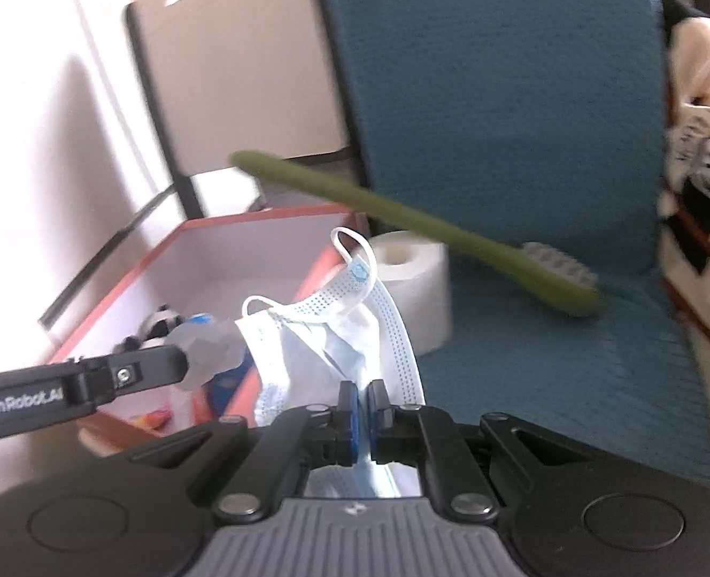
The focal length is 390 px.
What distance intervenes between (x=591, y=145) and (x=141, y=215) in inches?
30.02

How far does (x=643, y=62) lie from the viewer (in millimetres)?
284

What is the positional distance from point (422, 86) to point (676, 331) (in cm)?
40.1

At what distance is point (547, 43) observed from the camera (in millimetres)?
318

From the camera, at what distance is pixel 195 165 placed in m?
0.570

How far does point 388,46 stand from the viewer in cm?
36.7

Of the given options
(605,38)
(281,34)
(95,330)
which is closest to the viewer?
(605,38)

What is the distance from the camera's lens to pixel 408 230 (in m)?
0.420

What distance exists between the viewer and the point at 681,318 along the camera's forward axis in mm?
349

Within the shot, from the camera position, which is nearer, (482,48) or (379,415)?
(379,415)

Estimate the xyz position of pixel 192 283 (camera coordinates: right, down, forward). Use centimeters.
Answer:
(-27.1, -0.9, 62.5)

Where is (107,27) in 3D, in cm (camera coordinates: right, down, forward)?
(-48.5, -51.4, 53.6)

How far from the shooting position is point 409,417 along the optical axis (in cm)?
9.8

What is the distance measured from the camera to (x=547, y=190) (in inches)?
16.14

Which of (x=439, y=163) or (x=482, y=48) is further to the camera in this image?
(x=439, y=163)

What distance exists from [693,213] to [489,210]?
0.794ft

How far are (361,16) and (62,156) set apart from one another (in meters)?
0.526

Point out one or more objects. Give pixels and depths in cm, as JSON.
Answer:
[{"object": "pale blue face mask", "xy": [330, 339], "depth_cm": 16.9}, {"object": "long green brush", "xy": [404, 221], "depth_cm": 41.4}, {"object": "box", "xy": [265, 216], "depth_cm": 54.2}, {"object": "blue seat cushion", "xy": [538, 371], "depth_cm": 37.2}]
